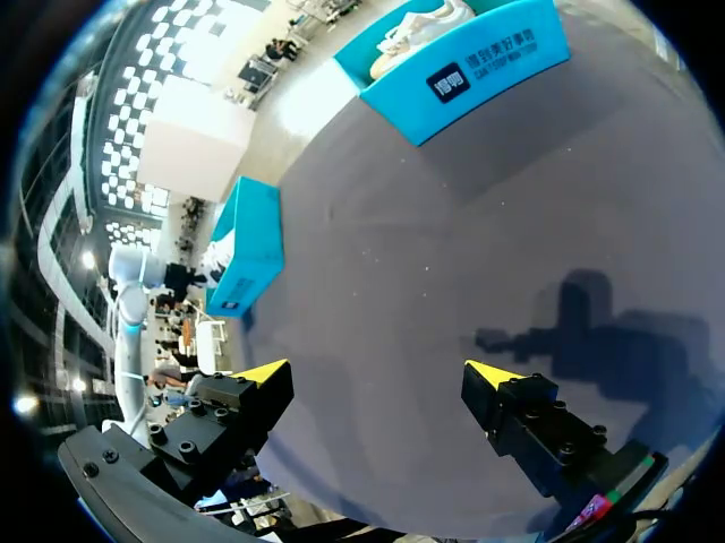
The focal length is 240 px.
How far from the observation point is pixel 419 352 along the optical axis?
1.002 feet

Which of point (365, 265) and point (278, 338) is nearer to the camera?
point (365, 265)

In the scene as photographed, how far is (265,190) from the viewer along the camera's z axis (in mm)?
629

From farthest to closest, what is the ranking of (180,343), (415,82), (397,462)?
(180,343) → (397,462) → (415,82)

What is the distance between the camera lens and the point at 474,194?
11.14 inches

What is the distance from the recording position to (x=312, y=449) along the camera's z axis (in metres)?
0.43

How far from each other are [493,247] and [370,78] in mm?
498

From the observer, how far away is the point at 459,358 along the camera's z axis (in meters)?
0.27

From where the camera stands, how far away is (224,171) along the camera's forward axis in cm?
437.7

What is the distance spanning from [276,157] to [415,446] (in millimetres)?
3671

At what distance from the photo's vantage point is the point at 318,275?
46.6 cm

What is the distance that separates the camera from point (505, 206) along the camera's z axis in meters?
0.25

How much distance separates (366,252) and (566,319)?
30.8 cm

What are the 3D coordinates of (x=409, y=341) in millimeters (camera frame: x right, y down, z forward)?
(43, 87, 318)

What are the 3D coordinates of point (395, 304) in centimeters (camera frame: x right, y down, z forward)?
(2.5, 3.9, 34.1)

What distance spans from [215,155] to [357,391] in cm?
592.5

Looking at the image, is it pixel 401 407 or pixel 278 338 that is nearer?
pixel 401 407

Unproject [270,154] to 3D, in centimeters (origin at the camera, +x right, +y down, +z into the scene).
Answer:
(-174.7, -200.0, 319.6)

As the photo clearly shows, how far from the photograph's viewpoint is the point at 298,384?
0.48 m

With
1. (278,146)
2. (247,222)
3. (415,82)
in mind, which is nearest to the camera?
(415,82)

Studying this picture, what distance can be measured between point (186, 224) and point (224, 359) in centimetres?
567.4

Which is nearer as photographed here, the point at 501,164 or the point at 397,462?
the point at 501,164

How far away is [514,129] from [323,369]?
517 millimetres
